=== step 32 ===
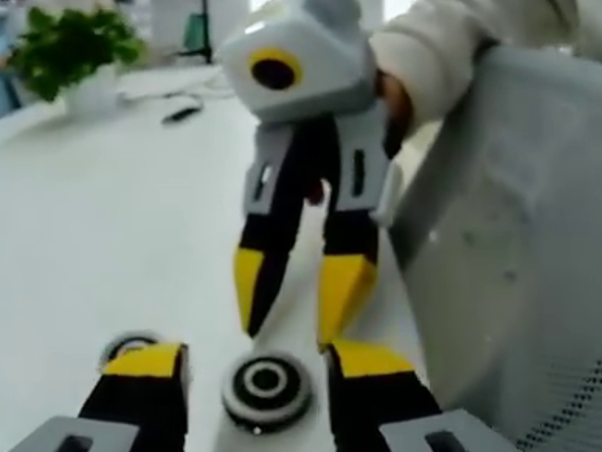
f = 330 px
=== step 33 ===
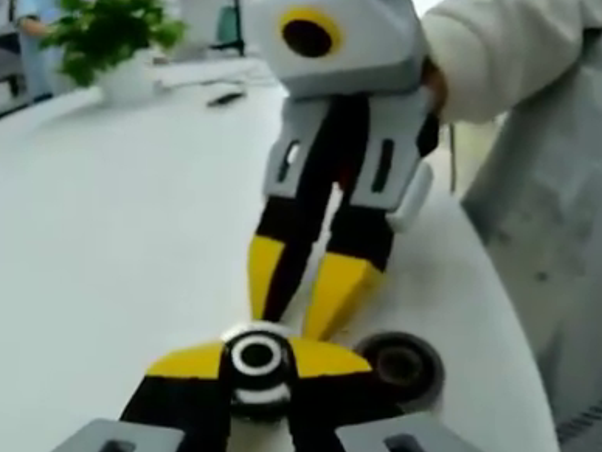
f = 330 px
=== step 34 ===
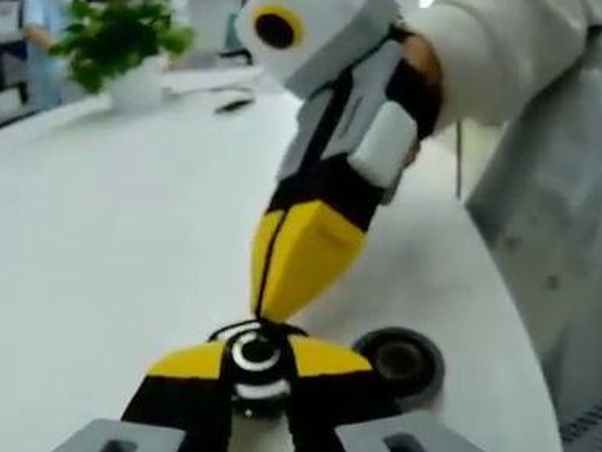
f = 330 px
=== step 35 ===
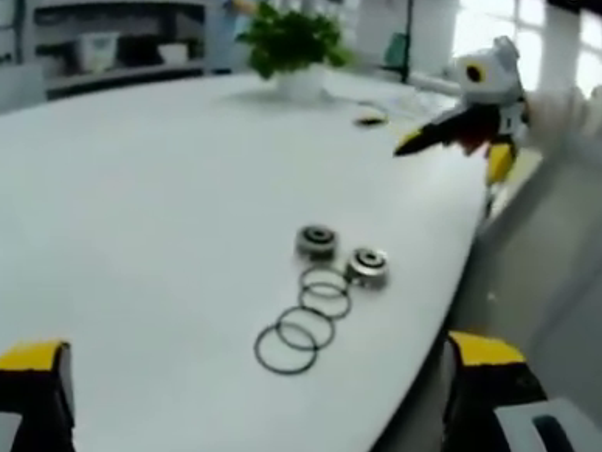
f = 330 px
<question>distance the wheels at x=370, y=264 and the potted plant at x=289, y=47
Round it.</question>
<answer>approximately 78 cm</answer>
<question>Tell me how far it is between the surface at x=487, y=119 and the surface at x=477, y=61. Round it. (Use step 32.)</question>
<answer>approximately 6 cm</answer>
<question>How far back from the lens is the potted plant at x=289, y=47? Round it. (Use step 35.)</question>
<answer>approximately 84 cm</answer>
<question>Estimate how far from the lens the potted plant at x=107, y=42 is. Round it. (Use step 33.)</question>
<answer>approximately 54 cm</answer>
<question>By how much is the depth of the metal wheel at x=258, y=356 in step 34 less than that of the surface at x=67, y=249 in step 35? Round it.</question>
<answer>14 cm</answer>
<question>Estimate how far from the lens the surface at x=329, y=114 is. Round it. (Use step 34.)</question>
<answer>approximately 16 cm</answer>
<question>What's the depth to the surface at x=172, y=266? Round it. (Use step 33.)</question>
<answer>approximately 20 cm</answer>
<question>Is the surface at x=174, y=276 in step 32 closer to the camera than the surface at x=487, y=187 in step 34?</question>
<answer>yes</answer>
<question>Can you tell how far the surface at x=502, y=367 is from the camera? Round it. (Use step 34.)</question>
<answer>approximately 13 cm</answer>
